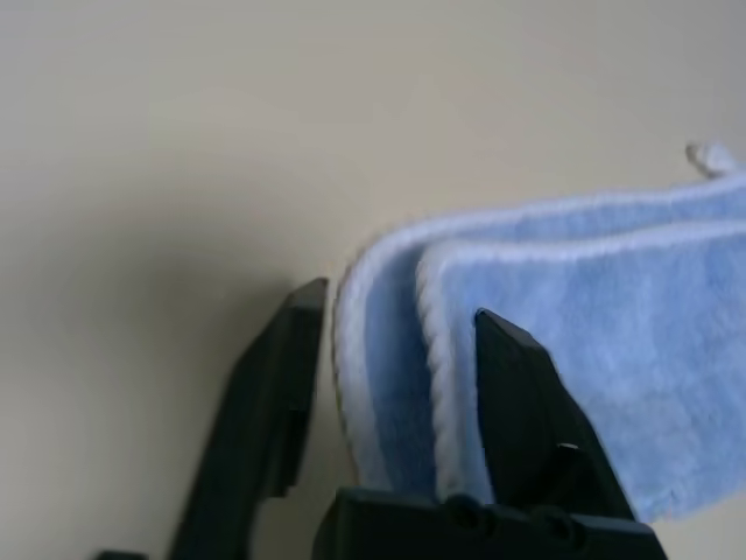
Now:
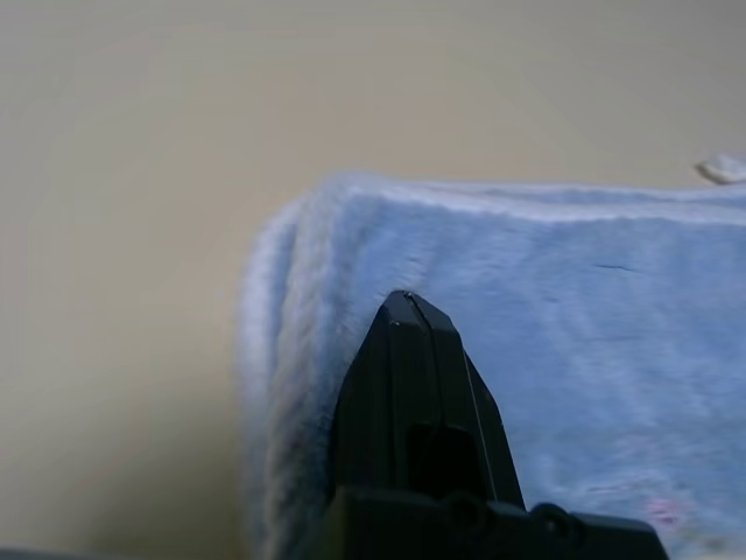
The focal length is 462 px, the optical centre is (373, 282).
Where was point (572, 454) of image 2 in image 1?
hidden
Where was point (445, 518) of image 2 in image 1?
on the gripper
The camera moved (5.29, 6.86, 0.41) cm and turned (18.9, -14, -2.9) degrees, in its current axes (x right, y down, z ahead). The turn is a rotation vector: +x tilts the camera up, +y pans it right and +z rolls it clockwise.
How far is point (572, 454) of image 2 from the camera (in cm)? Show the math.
In image 1: hidden, so can't triangulate
Depth by eye ≈ 13.4 cm
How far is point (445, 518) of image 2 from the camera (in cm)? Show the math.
In image 1: it moves with the camera, so can't triangulate
Depth by eye ≈ 6.1 cm
